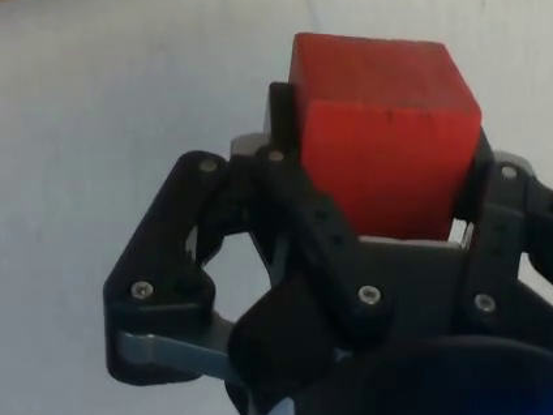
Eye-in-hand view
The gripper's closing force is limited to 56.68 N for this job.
What's the distance from my viewpoint to the spot at pixel (498,4) (inches)? Use a full sentence.
In camera coordinates, the spot at pixel (498,4) has a depth of 17.6 inches.
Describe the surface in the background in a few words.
Plain, pale grey surface
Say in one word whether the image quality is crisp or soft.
Soft
Tell me the distance from the viewpoint to the spot at pixel (142,88). I need it in inches. Use a full sentence.
The camera's distance to the spot at pixel (142,88) comes out to 17.5 inches.
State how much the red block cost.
The photo doesn't show what the red block cost, so I can't tell.
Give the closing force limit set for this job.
The closing force limit for this job is 56.68 N.
Please tell me the depth of the cube seen at (386,137) as seen from the camera. I need it in inches. Use a full sentence.
From the viewpoint of this photo, the cube seen at (386,137) is 7.3 inches away.
